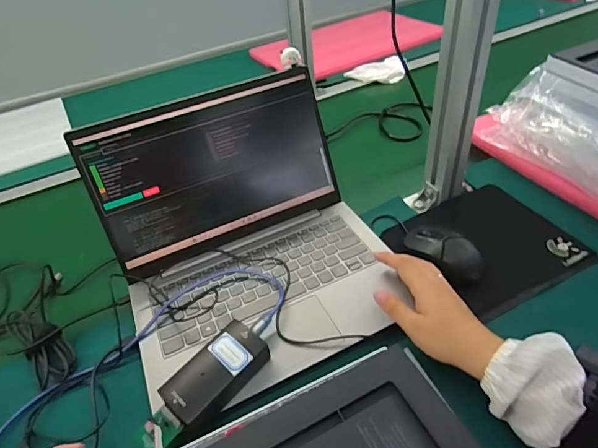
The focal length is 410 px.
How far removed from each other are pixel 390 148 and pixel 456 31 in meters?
0.383

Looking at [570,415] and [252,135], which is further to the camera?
[252,135]

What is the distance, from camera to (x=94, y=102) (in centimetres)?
110.3

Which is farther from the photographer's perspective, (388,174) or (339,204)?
(388,174)

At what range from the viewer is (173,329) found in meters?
0.486

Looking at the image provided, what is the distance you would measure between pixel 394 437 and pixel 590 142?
48.0 centimetres

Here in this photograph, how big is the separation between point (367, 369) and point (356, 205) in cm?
53.0

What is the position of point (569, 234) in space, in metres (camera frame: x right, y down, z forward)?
(0.366, 0.013, 0.561)

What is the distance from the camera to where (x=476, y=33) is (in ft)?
1.495

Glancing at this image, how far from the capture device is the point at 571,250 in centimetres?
53.5

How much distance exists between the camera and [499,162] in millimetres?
680

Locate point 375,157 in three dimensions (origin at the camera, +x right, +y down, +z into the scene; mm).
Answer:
(160, -141, 860)

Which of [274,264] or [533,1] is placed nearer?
[274,264]

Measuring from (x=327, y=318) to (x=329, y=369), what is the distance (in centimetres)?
6.2

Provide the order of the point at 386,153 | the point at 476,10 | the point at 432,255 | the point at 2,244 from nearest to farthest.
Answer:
1. the point at 476,10
2. the point at 432,255
3. the point at 386,153
4. the point at 2,244

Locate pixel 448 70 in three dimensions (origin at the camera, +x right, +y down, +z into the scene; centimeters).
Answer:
(18.2, -18.9, 49.5)

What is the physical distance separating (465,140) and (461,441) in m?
0.369

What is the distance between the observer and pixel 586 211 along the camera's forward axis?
584mm

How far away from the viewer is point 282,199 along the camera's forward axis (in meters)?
0.609

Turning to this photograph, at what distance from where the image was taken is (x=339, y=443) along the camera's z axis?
0.362 metres

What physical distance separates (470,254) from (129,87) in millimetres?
1050

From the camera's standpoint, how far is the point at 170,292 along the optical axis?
0.522m

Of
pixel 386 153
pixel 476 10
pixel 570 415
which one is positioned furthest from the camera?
pixel 386 153
